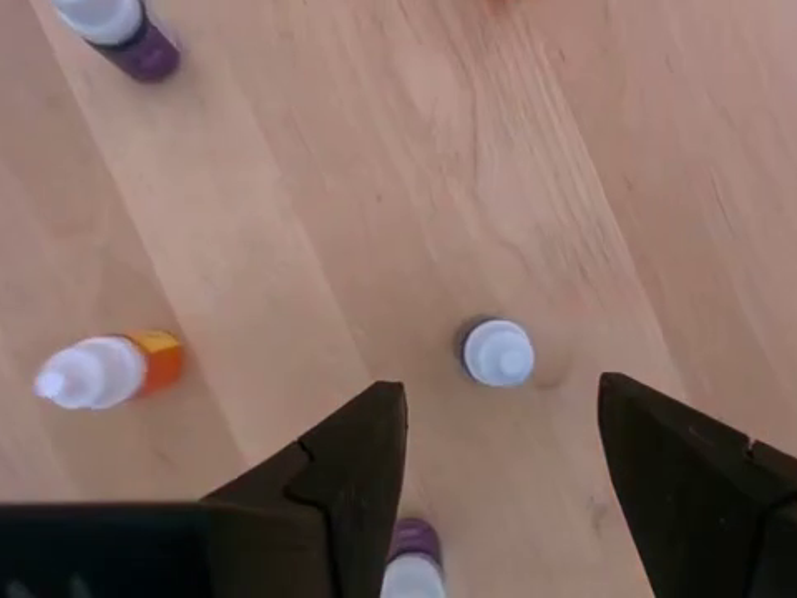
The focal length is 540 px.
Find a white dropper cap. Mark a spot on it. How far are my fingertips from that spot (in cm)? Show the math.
Where the fingertips would meet: pixel (504, 392), depth ≈ 10.9 cm
White dropper cap: pixel (90, 376), depth ≈ 12.6 cm
Forward = object depth − fingertip depth = 12.6 − 10.9 = 1.7 cm
Right of the fingertips ≈ -9.6 cm
Down from the fingertips ≈ -0.1 cm
Straight-line distance = √(forward² + right² + down²) = √(1.7² + (-9.6)² + (-0.1)²) = 9.7 cm
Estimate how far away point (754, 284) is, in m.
0.189
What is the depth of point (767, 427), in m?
0.190
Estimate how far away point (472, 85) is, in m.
0.176
